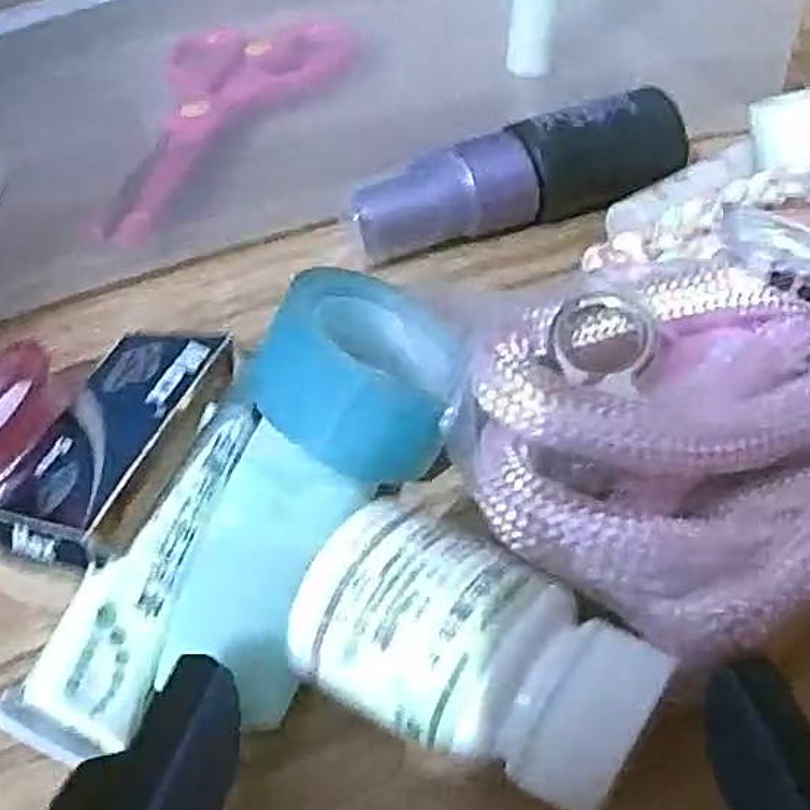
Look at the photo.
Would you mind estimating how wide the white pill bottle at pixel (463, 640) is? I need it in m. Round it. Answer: 0.03
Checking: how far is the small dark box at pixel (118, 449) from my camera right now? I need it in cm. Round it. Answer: 14
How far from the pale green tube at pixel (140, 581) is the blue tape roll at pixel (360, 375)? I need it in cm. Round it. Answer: 5
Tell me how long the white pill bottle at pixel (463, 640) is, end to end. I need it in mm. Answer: 49
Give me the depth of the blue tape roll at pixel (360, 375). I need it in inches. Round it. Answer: 5
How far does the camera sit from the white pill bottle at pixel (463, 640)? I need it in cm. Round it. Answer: 11
